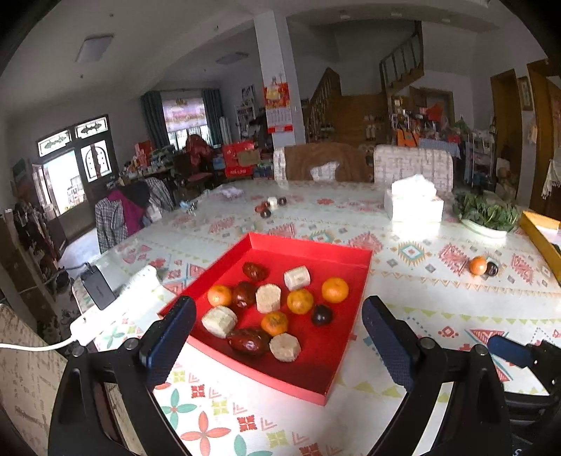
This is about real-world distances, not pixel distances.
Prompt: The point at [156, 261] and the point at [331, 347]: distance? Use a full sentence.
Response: Measured in 3D, the distance from the point at [156, 261] to the point at [331, 347] is 41.6 cm.

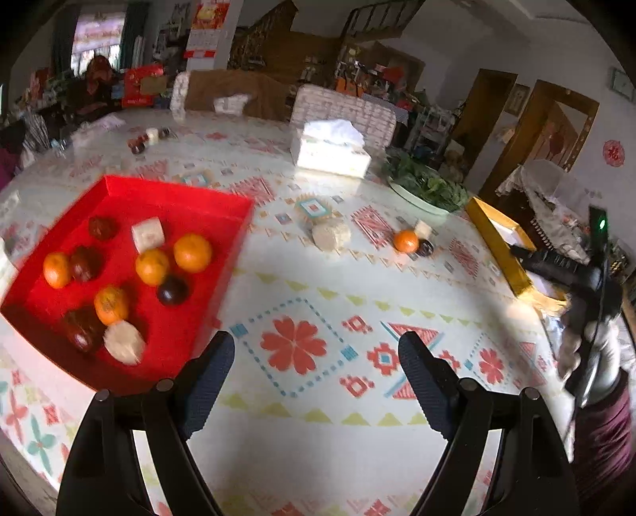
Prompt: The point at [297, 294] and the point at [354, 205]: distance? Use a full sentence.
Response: Measured in 3D, the distance from the point at [297, 294] to the point at [354, 205] is 21.3 cm.

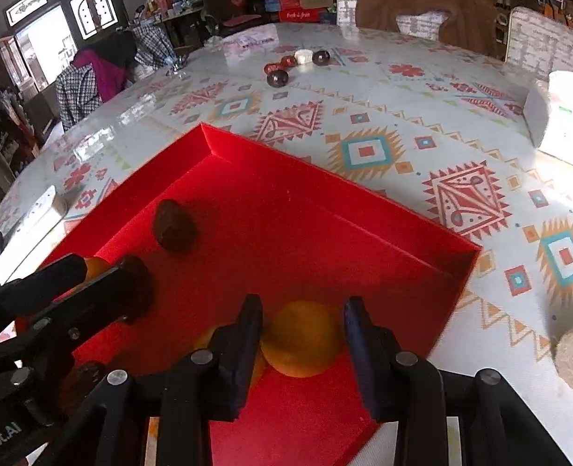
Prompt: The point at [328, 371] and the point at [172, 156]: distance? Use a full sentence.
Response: Measured in 3D, the distance from the point at [328, 371] to the point at [172, 156] is 20.4 cm.

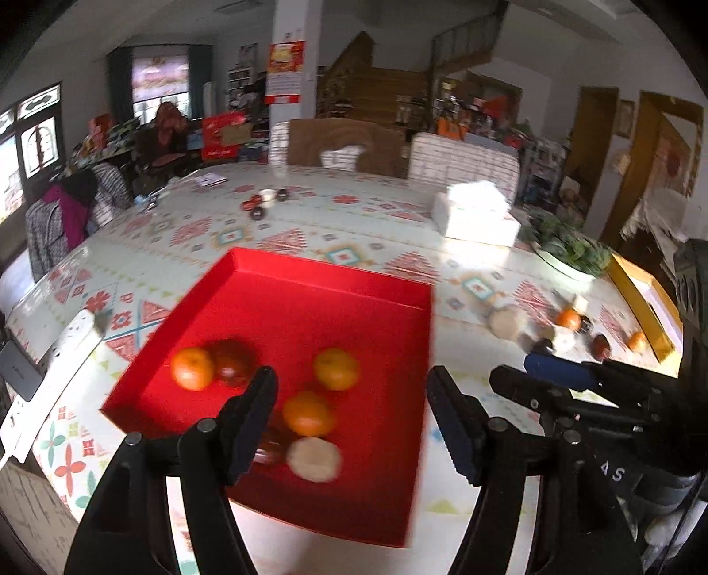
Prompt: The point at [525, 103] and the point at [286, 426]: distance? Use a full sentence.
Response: Measured in 3D, the distance from the point at [525, 103] to the point at [286, 426] is 527.5 cm.

